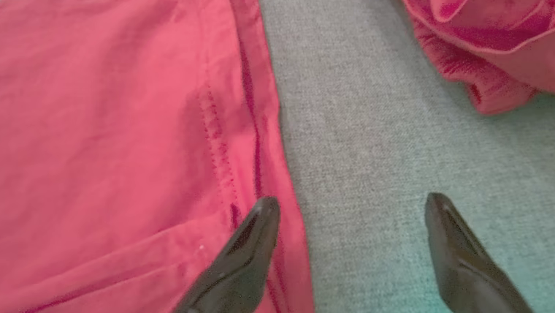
need distance the hem at (246,126) to the point at (352,9)
Use centimeters. Number only. Answer: 9.0
Using depth, how far is the point at (504,299) from the point at (105,173)? Use centimeters. Number only. Answer: 12.7
Distance from the point at (47,197) to the point at (211,86)? Use centimeters. Number only. Answer: 6.5
Okay, the point at (504,299) versus the hem at (246,126): which one's closer to the camera? Answer: point at (504,299)
What's the distance to the point at (58,276) from the camera position? Use centimeters. Number only. Answer: 11.3
Seen from the camera, which is farther off, the point at (352,9) or the point at (166,138)? Answer: point at (352,9)
Estimate how far from the lens the point at (211,86) is. Use centimeters. Number only. Answer: 14.0
What's the distance to the point at (47,197) from the camera position? Use centimeters. Number only. Answer: 13.2
